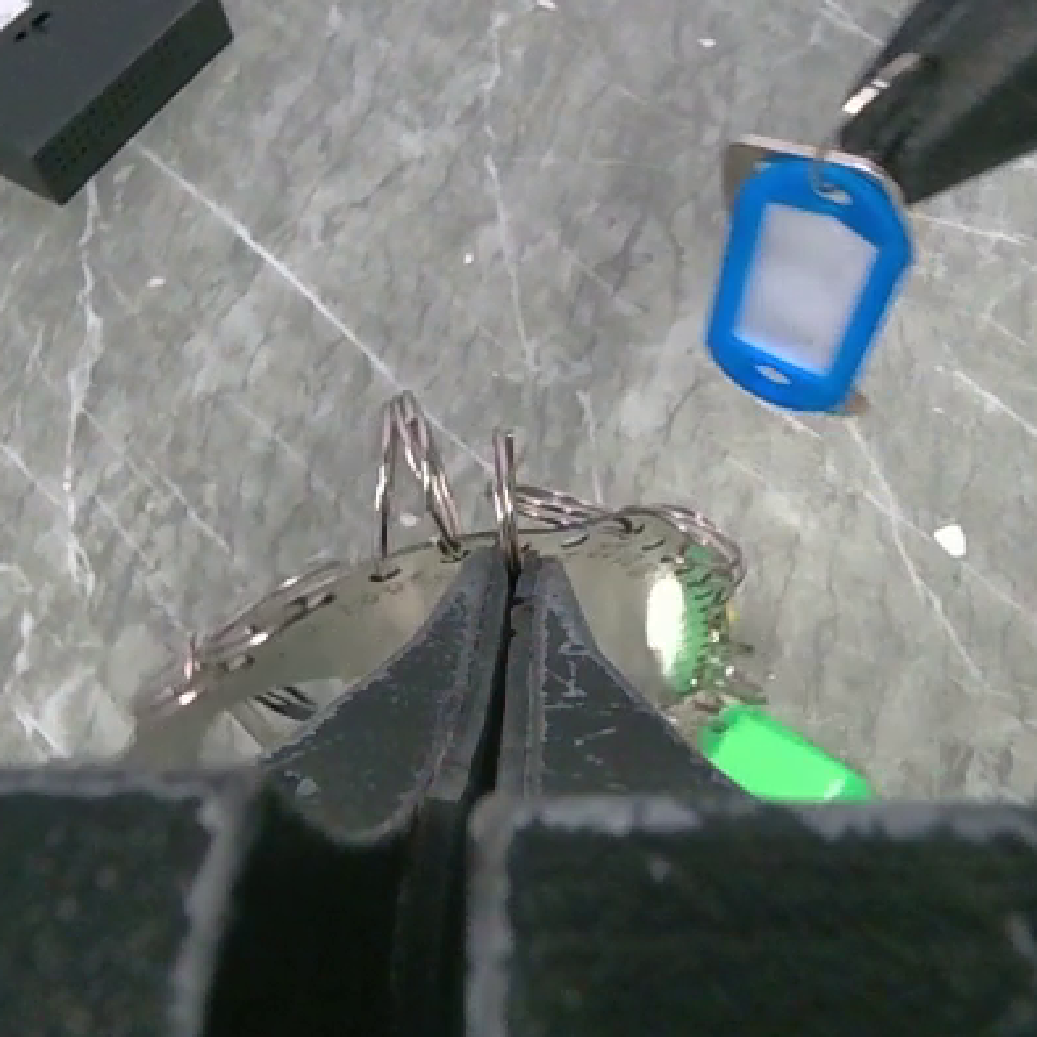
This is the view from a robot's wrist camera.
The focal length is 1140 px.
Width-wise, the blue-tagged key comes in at 0.8 in.
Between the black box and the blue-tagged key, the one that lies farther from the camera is the black box.
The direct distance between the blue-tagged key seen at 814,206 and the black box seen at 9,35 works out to 15.4 in.
